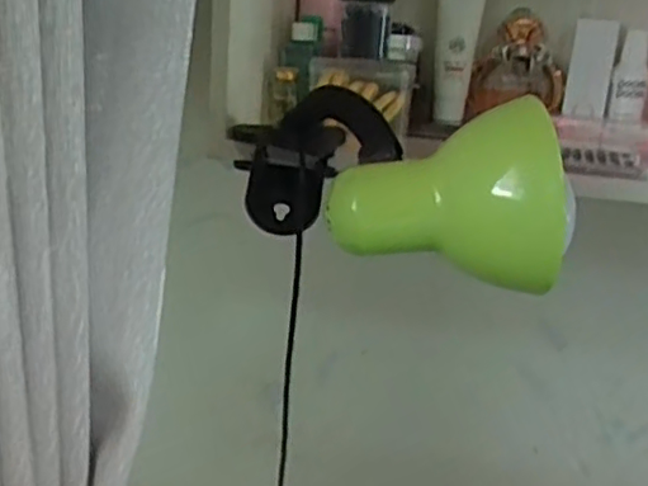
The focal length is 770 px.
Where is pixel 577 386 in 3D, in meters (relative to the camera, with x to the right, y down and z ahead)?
(0.298, 0.168, 0.907)

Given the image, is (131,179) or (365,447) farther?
(365,447)

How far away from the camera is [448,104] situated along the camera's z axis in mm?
781

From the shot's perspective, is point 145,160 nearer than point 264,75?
Yes

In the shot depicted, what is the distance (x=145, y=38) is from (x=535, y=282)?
0.249 m

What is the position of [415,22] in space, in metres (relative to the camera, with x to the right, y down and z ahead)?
(0.093, -0.225, 0.790)

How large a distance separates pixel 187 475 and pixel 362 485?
0.813 feet

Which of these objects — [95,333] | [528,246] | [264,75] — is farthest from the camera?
[264,75]

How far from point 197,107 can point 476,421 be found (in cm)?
53.3

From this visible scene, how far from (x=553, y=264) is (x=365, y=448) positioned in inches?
25.39

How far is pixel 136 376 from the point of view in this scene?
15.45 inches

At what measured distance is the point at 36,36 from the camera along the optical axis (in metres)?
0.318

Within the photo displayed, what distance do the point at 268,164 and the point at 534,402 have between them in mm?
505

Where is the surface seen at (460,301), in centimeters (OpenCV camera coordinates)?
(15.6, 6.6, 87.7)

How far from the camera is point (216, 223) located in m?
0.947

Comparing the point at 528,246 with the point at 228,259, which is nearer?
the point at 528,246

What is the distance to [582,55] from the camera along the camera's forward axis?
0.757 m

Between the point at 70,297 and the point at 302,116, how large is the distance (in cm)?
24.9

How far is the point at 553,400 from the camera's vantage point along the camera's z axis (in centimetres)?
92.0

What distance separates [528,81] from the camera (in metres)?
0.737

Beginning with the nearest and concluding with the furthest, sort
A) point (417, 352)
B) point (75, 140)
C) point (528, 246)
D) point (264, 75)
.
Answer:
point (75, 140)
point (528, 246)
point (264, 75)
point (417, 352)

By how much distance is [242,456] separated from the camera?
1.037m

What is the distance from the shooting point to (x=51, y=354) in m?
0.356
